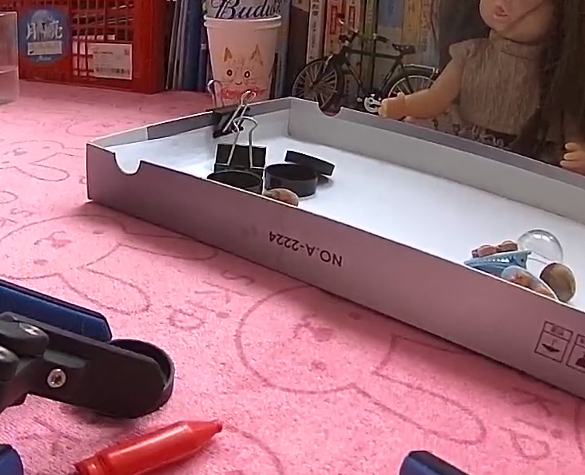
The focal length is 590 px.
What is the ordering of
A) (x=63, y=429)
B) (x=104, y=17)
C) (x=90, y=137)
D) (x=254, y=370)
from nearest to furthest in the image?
(x=63, y=429), (x=254, y=370), (x=90, y=137), (x=104, y=17)

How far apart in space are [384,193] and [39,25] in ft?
1.851

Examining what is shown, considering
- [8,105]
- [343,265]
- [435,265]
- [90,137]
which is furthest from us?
[8,105]

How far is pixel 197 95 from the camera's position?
0.659 metres

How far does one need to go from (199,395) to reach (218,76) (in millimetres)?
460

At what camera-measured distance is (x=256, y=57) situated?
1.905ft

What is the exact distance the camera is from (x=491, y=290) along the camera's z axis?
0.739ft

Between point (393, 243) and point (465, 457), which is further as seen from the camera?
point (393, 243)

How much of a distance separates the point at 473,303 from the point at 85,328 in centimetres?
14.8

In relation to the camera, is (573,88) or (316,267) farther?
(573,88)

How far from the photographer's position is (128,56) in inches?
26.35

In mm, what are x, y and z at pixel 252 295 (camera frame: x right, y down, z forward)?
(-17, 25, 259)

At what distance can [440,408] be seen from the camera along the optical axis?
0.204 m

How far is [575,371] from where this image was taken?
0.213 meters

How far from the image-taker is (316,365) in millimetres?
221

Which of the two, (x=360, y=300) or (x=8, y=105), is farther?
(x=8, y=105)

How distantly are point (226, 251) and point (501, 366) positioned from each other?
143mm

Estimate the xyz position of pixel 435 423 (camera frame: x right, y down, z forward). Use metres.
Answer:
(0.051, 0.063, 0.196)

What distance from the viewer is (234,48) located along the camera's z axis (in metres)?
0.572

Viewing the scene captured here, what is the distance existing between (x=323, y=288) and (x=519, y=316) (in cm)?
8.9

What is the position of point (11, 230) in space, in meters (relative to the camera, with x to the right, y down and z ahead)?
(-0.151, -0.007, 0.297)

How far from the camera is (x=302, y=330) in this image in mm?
240

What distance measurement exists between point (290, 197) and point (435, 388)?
151 mm
